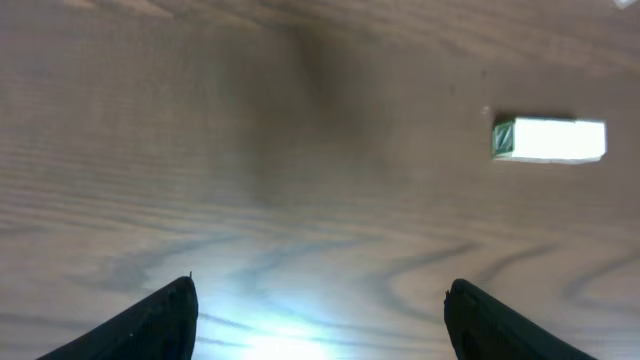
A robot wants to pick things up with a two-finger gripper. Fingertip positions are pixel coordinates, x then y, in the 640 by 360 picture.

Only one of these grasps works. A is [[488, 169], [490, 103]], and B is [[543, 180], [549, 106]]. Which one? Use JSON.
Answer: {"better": "B", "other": "off_balance"}

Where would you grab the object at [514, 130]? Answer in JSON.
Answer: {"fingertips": [[538, 117], [540, 170]]}

